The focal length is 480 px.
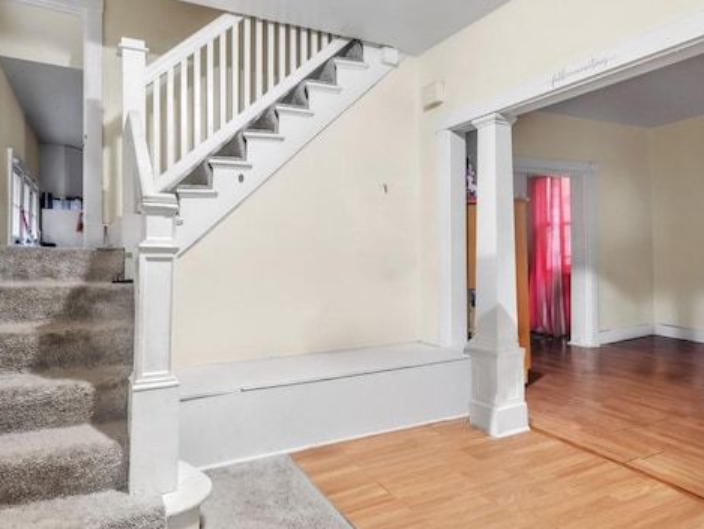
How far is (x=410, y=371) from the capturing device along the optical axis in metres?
2.98

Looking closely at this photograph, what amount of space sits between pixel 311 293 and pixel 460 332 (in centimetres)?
110

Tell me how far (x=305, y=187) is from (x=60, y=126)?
19.5 ft

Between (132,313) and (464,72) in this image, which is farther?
(464,72)

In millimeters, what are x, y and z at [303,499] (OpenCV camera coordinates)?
(-217, 1044, 2082)

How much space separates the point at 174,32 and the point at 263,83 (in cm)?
88

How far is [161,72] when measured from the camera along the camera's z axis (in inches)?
111

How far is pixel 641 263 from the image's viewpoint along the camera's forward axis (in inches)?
225

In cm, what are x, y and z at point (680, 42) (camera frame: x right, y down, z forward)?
(134, -91, 204)

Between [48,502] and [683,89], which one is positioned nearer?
[48,502]

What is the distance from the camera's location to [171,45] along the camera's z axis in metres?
3.75

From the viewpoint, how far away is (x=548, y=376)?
4178 millimetres

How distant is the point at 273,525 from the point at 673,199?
5.78m

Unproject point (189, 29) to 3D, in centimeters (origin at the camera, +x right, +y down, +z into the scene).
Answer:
(-132, -190, 382)

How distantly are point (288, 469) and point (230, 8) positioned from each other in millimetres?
2763

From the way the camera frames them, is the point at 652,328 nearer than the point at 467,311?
No

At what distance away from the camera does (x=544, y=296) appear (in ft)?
20.1

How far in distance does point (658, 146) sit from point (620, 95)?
5.47 ft

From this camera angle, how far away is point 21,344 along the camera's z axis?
201cm

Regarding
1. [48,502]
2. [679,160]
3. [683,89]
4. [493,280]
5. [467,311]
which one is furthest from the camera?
[679,160]

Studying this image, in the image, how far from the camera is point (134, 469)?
1.68 m

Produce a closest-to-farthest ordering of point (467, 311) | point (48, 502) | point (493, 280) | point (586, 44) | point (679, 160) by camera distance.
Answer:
1. point (48, 502)
2. point (586, 44)
3. point (493, 280)
4. point (467, 311)
5. point (679, 160)

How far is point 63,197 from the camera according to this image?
814cm
